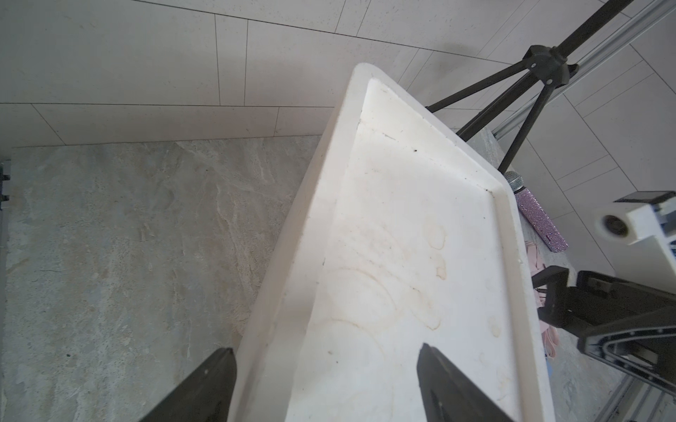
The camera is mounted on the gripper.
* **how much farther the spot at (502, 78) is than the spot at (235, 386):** 27.1 centimeters
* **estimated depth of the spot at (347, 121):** 13.7 centimeters
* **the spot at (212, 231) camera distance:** 35.8 centimeters
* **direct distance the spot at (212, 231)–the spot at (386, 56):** 39.8 centimeters
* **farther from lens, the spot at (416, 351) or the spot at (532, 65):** the spot at (532, 65)
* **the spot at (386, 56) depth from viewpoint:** 41.0 centimeters
